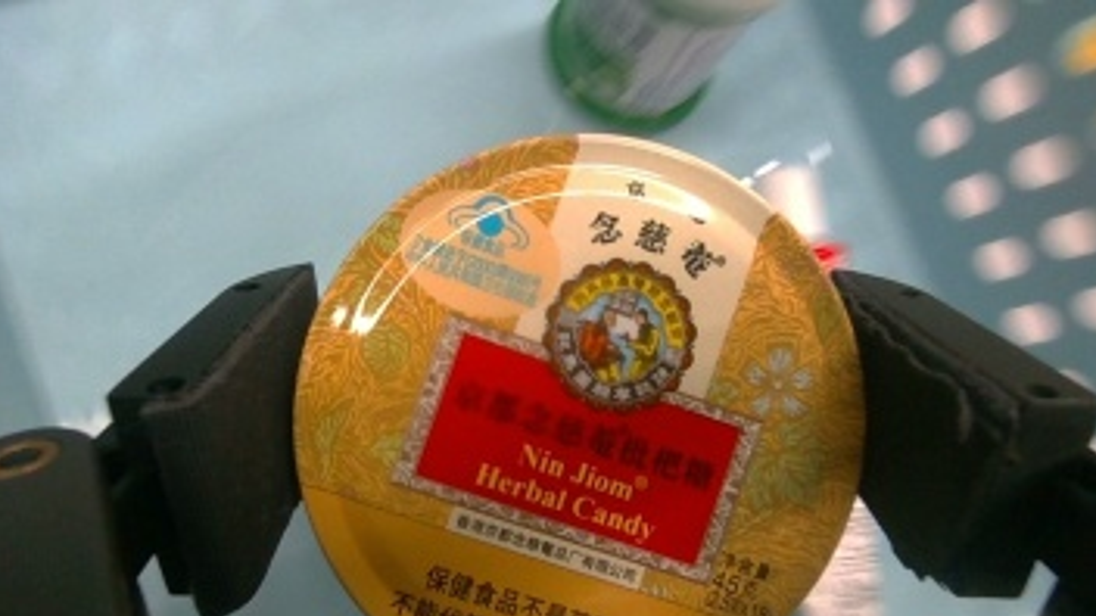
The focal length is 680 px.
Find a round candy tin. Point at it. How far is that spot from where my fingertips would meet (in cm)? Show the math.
Where the fingertips would meet: pixel (552, 344), depth ≈ 10.8 cm
Round candy tin: pixel (580, 406), depth ≈ 7.6 cm
Ahead = object depth − fingertip depth = 7.6 − 10.8 = -3.2 cm
Right of the fingertips ≈ 0.2 cm
Down from the fingertips ≈ 0.8 cm
Straight-line distance = √(ahead² + right² + down²) = √((-3.2)² + 0.2² + 0.8²) = 3.3 cm
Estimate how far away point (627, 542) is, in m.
0.076
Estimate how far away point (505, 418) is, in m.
0.076
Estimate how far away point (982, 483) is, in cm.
6.5
